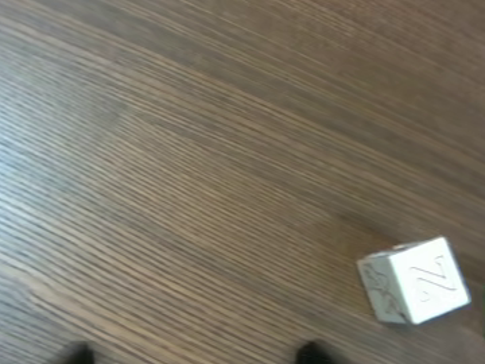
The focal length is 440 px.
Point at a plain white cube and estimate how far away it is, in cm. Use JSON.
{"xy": [410, 274], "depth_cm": 18.5}
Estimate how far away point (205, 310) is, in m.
0.198
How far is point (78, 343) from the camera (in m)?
0.187
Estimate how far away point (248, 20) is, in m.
0.237
